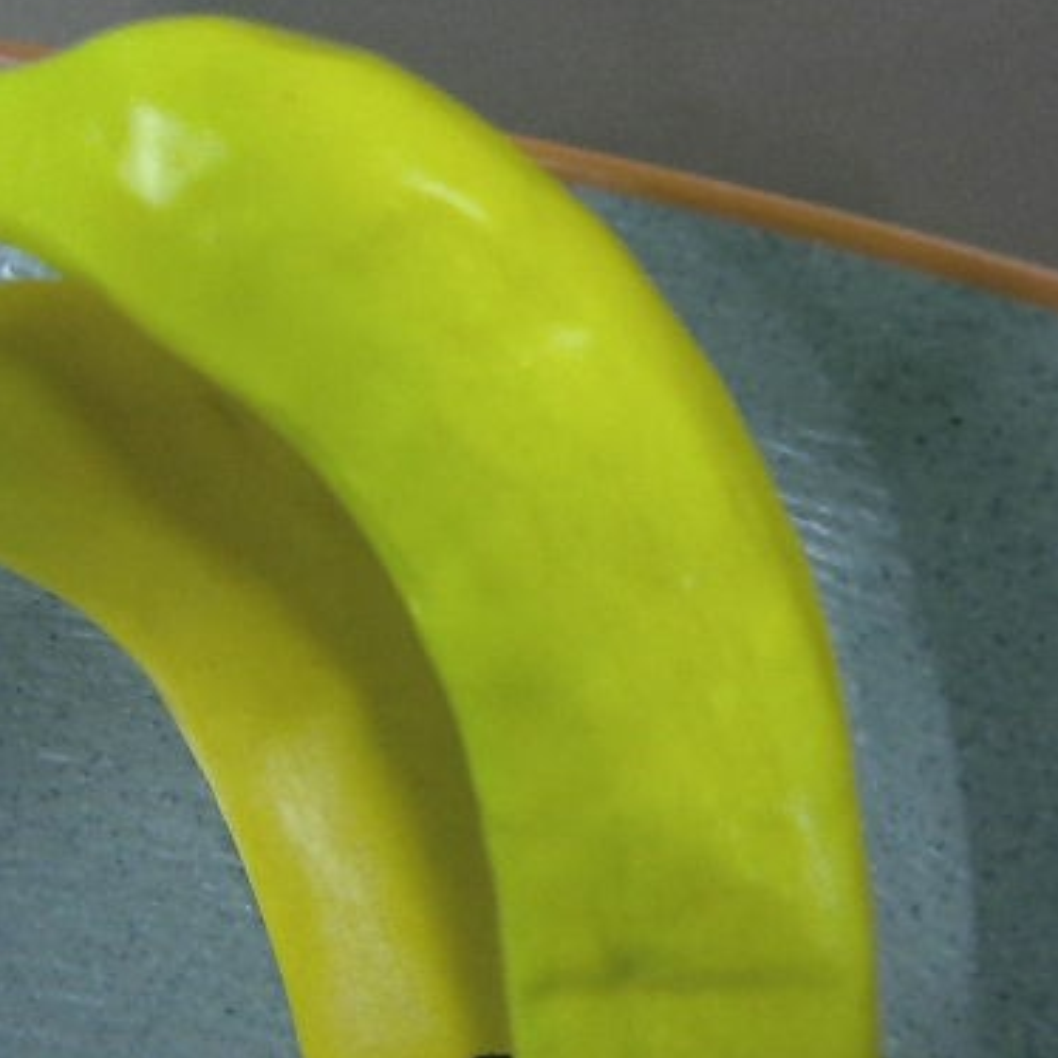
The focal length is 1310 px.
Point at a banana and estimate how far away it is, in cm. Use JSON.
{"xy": [321, 236], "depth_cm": 11.5}
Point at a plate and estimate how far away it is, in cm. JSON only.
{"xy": [1045, 471], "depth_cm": 15.9}
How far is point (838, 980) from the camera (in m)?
0.112
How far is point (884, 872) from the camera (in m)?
0.185
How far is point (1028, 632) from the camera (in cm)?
16.7
